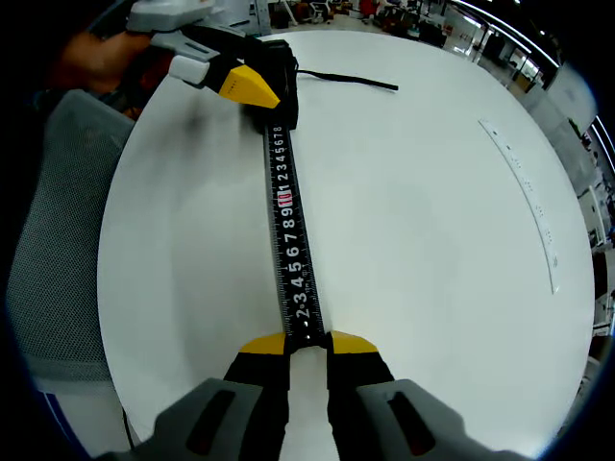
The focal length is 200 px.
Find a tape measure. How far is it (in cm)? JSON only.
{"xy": [298, 293], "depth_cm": 11.7}
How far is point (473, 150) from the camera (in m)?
0.18
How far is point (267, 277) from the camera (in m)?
0.14
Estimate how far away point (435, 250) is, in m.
0.14
